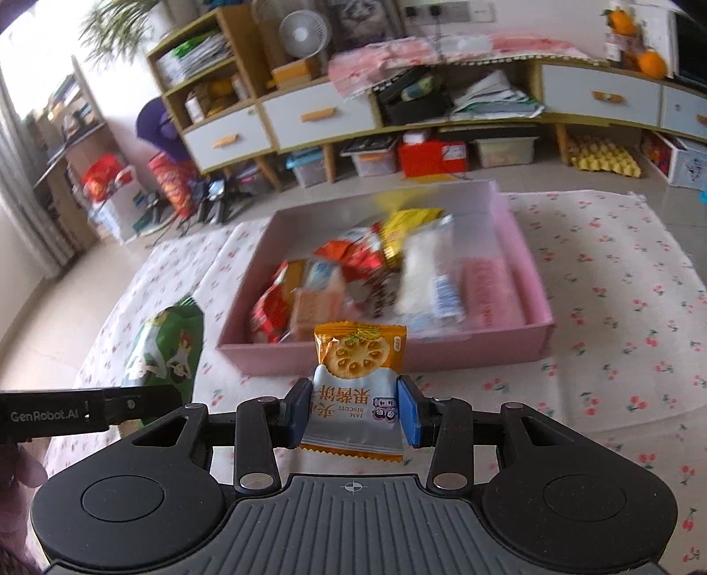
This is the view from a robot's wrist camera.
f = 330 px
Question: Depth-wise, which is further back, the biscuit packet at column 358, row 381 or the pink box at column 477, row 350?
Answer: The pink box

Question: I need to know which of the spot at pixel column 329, row 50 and the spot at pixel column 324, row 354 is farther from the camera.
Answer: The spot at pixel column 329, row 50

Question: In this picture, how far from the camera is the spot at pixel column 218, row 472?
Answer: About 21.9 cm

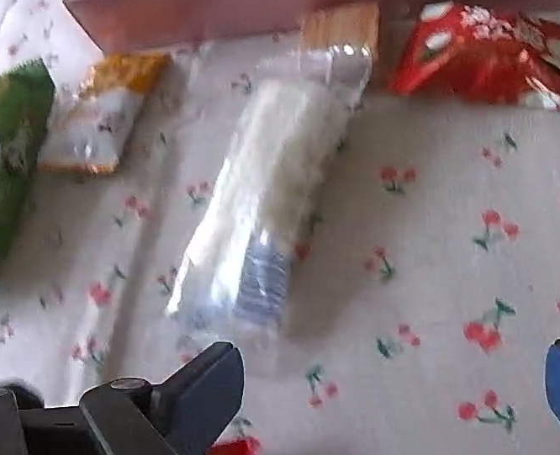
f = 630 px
Question: Depth-wise, which is further back, the red bag at column 495, row 58 or the spot at pixel column 177, row 201?
Answer: The spot at pixel column 177, row 201

Question: I need to know which of the small orange-and-white packet at column 103, row 113 and the spot at pixel column 367, row 425 is farther from the camera.
Answer: The small orange-and-white packet at column 103, row 113

Question: In this picture, how far from the camera is the spot at pixel column 433, row 337?
Answer: About 19.7 cm

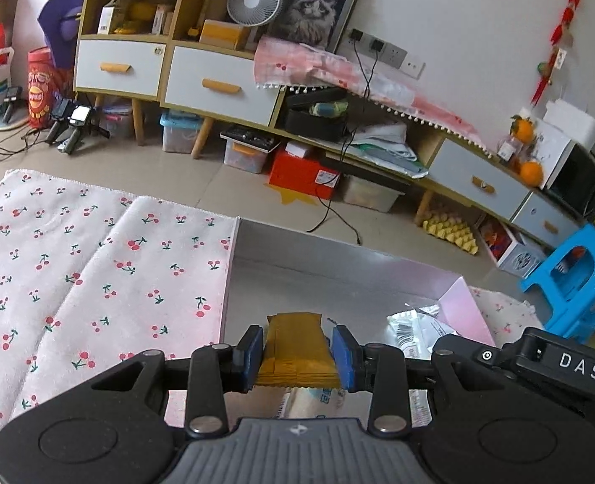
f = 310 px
Question: Depth-wise, which is further back, the mustard-yellow snack packet at column 296, row 348 or the low cabinet at column 216, row 88?
Answer: The low cabinet

Question: I need to know which of the spot at pixel column 215, row 170 and the cherry-print cloth at column 90, row 268 is farther from the camera.
Answer: The spot at pixel column 215, row 170

Question: In this picture, how far from the camera is the spot at pixel column 47, row 347?
Answer: About 15.5 cm

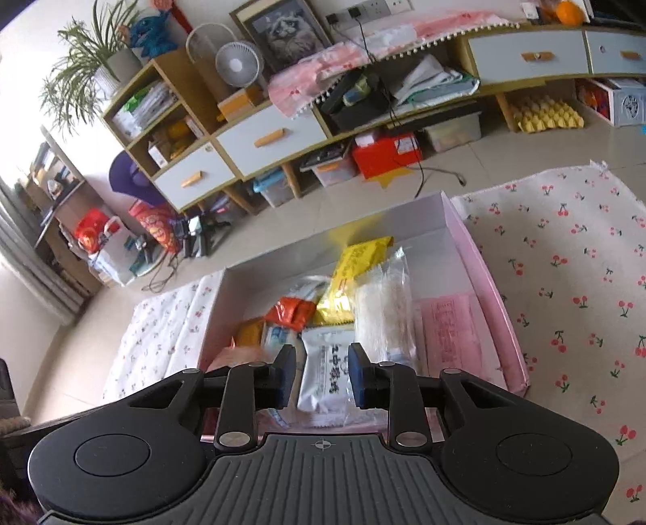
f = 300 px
Question: Depth-wise, which is further back, the yellow packet at column 355, row 274 or the pink-sided box at column 488, row 283?
Answer: The yellow packet

Question: I need to know which of the spot at pixel column 81, row 351 and the cherry-print cloth at column 565, row 283 is farther from the camera.
Answer: The spot at pixel column 81, row 351

Question: In this picture, how far from the camera is the spot at pixel column 534, row 108?
Answer: About 79.3 cm

